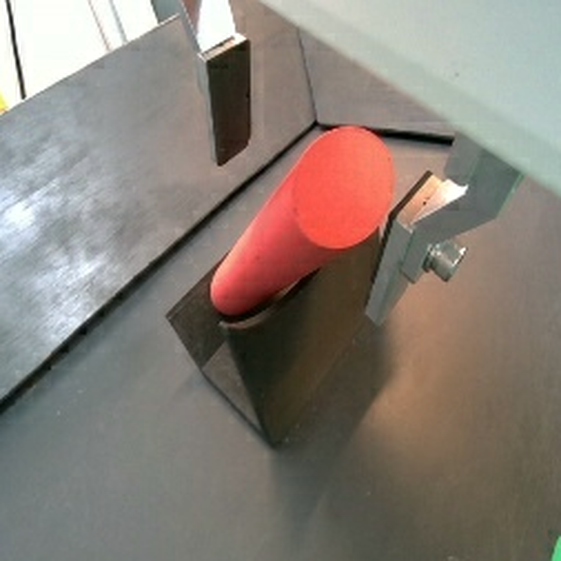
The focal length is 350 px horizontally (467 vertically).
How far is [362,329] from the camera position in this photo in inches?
9.43

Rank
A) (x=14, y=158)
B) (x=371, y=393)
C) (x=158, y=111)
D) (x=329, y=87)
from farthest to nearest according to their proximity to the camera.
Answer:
(x=329, y=87)
(x=158, y=111)
(x=14, y=158)
(x=371, y=393)

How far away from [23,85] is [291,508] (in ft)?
1.698

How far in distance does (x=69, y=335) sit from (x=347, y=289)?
268 millimetres

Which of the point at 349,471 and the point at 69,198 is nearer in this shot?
the point at 349,471

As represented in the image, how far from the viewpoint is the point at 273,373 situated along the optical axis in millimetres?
188

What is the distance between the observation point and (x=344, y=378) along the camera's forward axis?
0.721ft

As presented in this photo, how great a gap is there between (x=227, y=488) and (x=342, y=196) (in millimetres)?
140

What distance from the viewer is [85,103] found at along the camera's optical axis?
0.393 metres

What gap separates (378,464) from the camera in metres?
0.181

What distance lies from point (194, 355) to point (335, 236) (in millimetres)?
155

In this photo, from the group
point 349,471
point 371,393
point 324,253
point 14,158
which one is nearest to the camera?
point 324,253

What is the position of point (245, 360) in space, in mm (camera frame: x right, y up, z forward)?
(-18, -30, 171)

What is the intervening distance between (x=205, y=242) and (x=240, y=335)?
0.227 meters

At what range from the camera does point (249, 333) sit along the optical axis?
169mm

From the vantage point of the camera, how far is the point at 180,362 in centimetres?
27.3

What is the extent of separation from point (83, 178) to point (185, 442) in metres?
0.264

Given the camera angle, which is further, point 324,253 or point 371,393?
point 371,393

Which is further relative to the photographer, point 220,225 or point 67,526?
point 220,225

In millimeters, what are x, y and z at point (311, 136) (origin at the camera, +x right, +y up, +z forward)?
(42, 146, 471)

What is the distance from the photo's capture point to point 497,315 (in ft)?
0.702

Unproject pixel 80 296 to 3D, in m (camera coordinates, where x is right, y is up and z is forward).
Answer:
(-0.197, -0.012, 0.338)

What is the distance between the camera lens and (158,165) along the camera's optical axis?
0.398m
